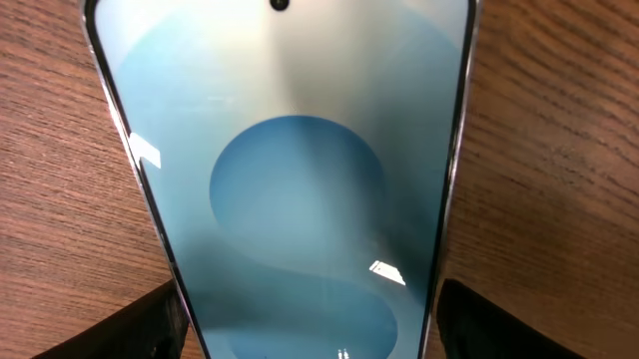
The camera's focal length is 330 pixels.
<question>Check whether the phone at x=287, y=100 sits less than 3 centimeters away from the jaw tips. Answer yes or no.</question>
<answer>No</answer>
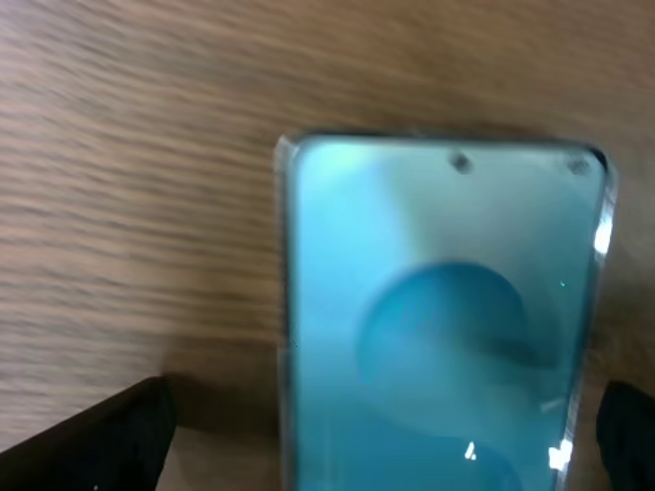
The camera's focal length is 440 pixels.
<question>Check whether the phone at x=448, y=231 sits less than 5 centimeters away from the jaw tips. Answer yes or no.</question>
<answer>Yes</answer>
